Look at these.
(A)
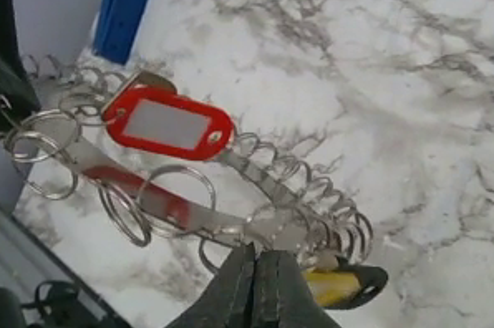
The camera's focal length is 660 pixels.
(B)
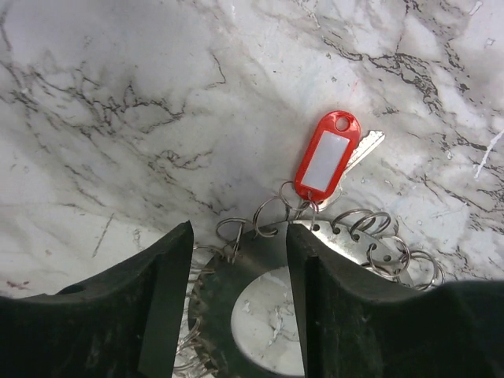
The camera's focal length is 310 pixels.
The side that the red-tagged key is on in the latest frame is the right.
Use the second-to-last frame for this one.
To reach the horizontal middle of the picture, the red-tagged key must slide right.
